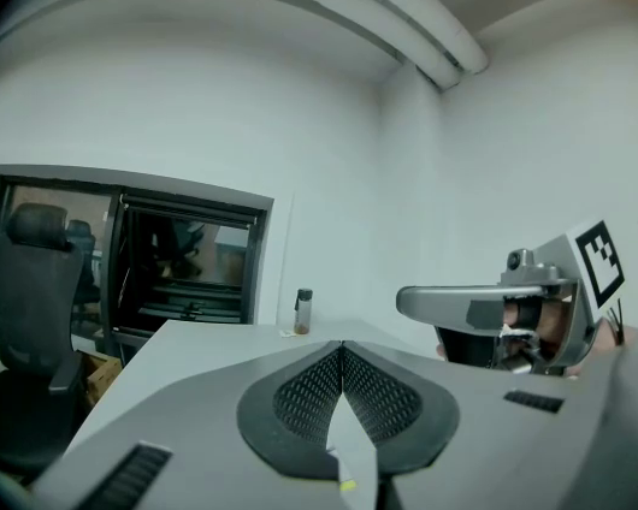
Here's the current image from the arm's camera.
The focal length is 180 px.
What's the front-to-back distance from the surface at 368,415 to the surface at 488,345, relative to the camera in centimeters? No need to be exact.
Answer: approx. 4 centimetres
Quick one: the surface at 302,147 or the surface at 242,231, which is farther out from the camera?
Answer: the surface at 242,231
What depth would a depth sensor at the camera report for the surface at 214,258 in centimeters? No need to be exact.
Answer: approx. 121 centimetres
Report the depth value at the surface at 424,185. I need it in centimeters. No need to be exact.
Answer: approx. 78 centimetres
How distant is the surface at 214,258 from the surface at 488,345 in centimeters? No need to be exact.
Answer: approx. 141 centimetres
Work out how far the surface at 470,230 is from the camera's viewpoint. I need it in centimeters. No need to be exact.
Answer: approx. 66 centimetres
